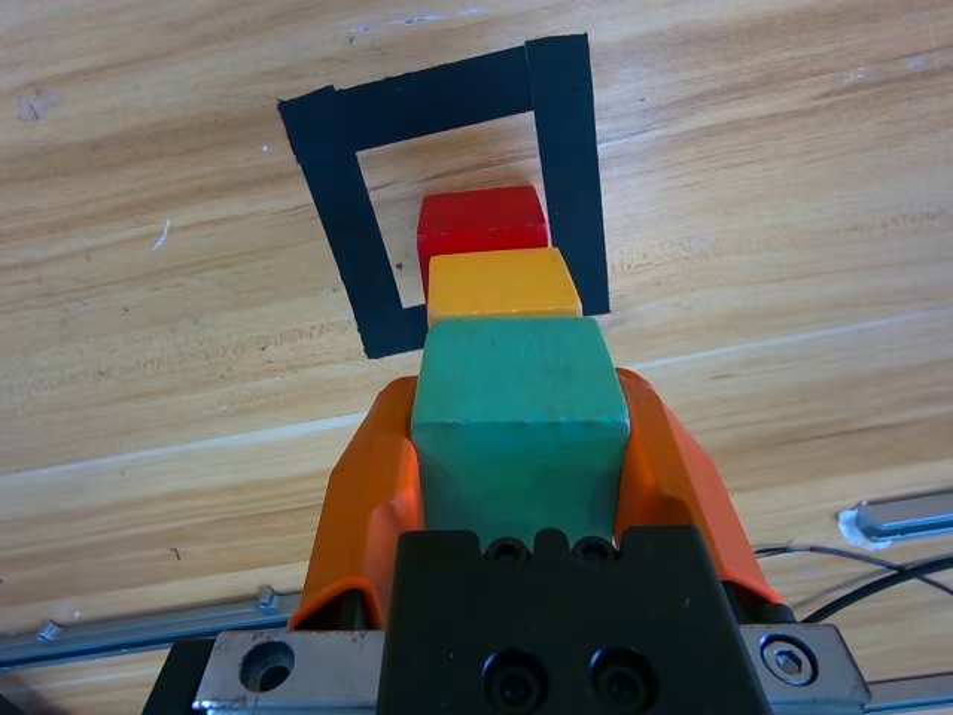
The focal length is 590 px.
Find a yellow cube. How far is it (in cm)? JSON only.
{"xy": [517, 282], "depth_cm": 15.8}
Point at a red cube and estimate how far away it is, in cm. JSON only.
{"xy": [492, 219], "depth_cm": 18.3}
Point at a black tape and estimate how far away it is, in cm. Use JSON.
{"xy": [544, 78], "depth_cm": 19.0}
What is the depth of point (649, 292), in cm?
23.4
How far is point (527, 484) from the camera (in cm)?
11.8
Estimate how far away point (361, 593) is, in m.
0.09
